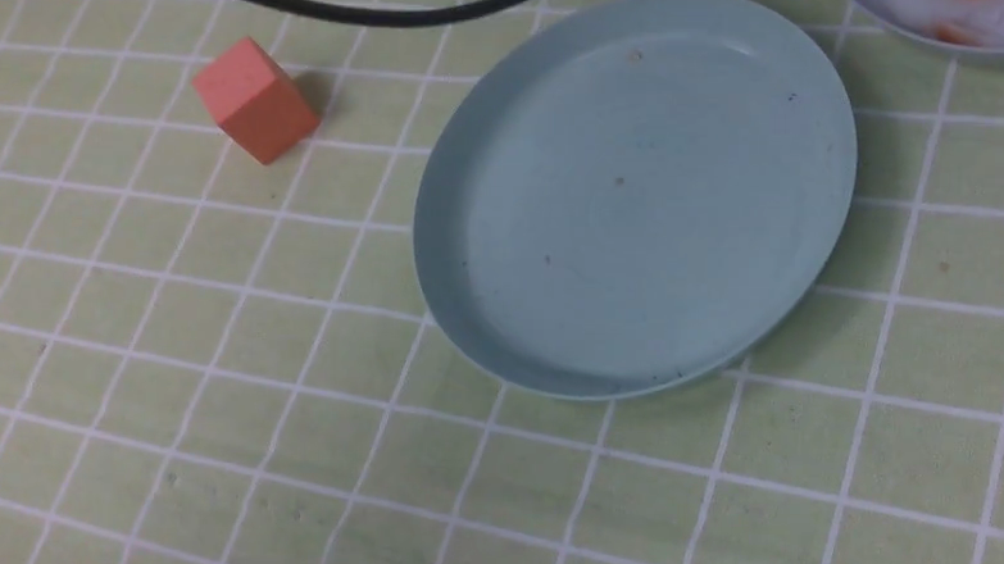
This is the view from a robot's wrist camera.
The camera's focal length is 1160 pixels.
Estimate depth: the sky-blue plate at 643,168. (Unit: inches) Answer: Roughly 18.9 inches
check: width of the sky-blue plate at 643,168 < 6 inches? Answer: No
